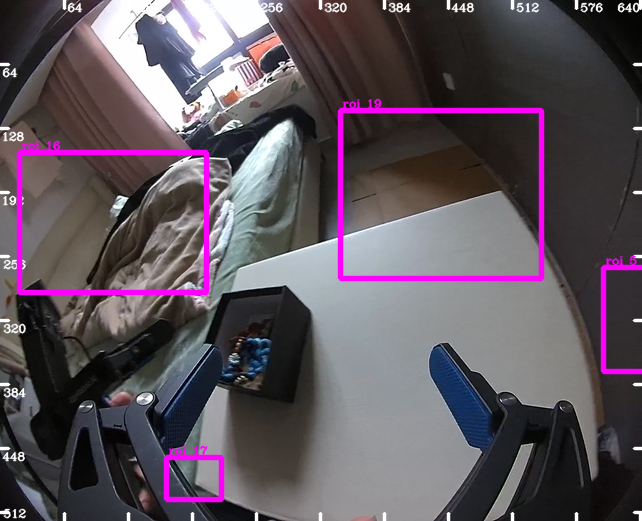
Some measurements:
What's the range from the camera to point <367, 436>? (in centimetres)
18.6 centimeters
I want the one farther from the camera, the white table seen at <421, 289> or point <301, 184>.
Point <301, 184>
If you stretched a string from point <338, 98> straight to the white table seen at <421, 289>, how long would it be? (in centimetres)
139.0 centimeters
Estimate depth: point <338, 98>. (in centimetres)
116.6 centimeters
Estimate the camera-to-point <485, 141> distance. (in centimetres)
78.3 centimeters
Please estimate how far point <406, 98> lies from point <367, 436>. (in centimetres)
163.5 centimeters
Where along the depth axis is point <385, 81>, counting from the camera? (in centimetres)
109.9 centimeters
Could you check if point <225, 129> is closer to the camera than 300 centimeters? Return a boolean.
True
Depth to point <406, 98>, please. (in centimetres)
116.6 centimeters
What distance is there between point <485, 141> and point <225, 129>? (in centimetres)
135.0 centimeters
